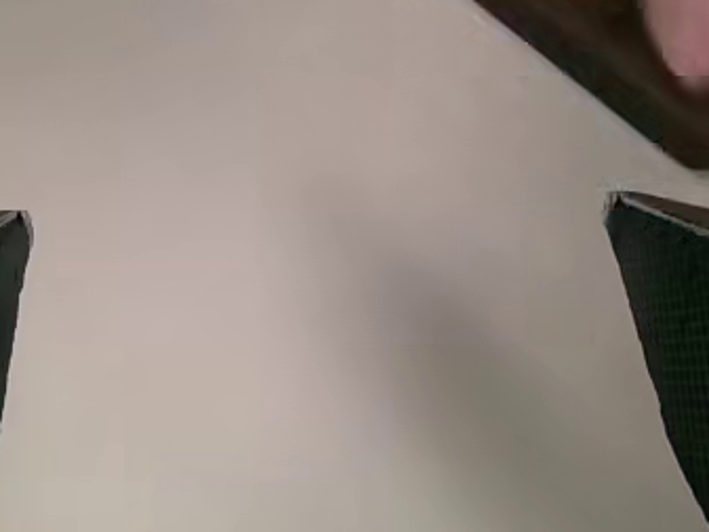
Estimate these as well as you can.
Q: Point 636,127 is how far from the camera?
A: 25.6 centimetres
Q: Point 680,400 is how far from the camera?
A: 9.2 centimetres
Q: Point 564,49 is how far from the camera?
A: 25.8 centimetres
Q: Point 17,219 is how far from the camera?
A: 9.6 centimetres
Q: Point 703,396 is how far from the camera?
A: 8.8 centimetres
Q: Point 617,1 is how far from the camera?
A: 25.1 centimetres
